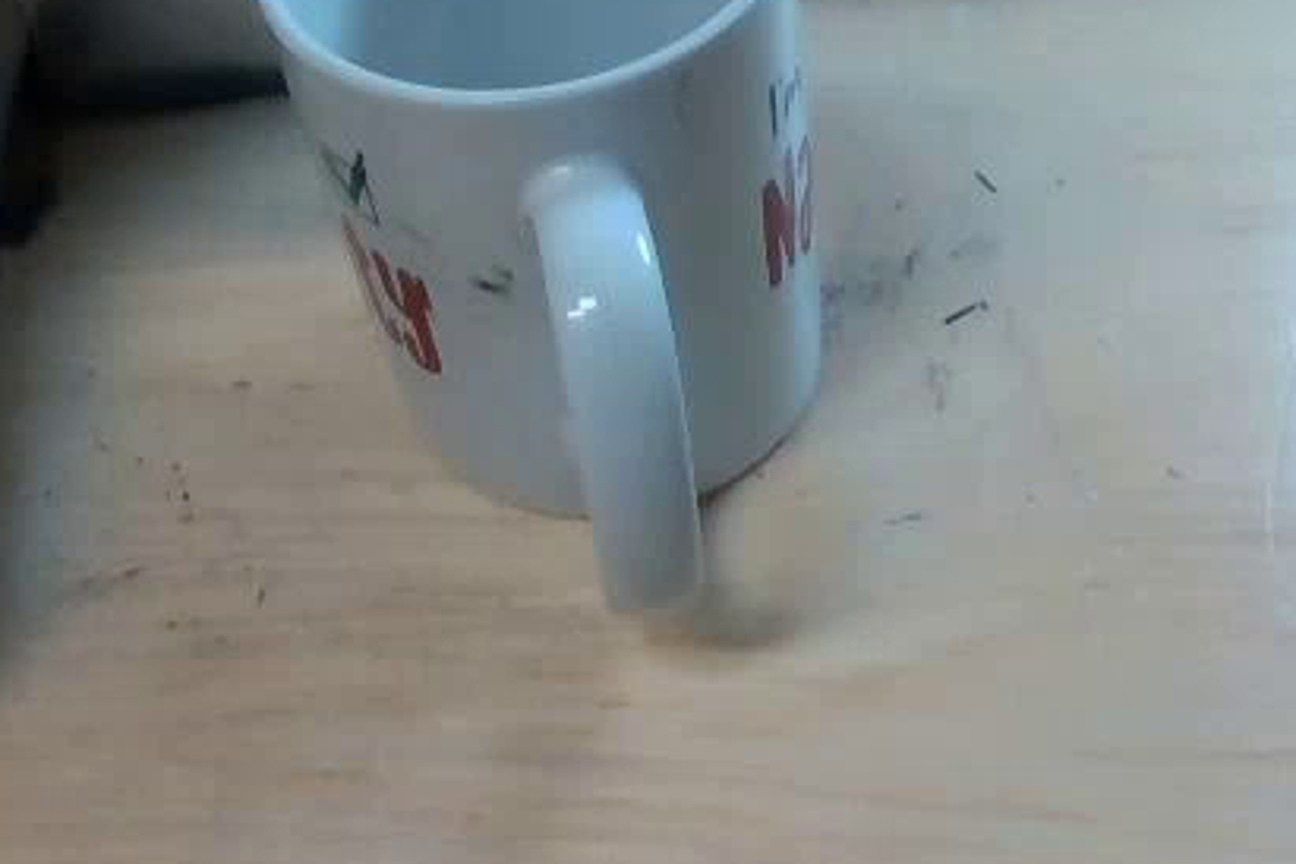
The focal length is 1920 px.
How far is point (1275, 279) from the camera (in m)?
0.381
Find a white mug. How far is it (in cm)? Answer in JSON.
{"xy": [547, 42], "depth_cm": 35.2}
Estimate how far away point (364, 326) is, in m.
0.385
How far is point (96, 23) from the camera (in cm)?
41.0
